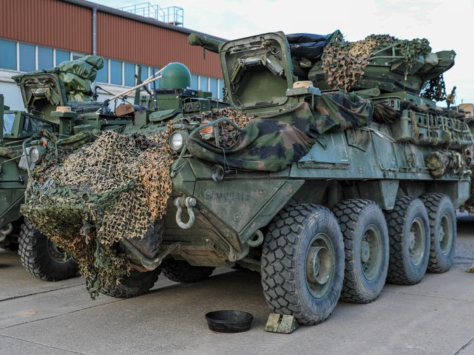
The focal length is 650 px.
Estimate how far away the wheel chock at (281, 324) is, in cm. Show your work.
Edge pixels: (266, 322), (298, 325)
Physical size ~ 27.1 cm
Size in pixels = sqrt((298 - 266)**2 + (325 - 322)**2) = 32 px
Depth = focal length * physical size / size in pixels = 650 * 27.1 / 32 = 550.5 cm
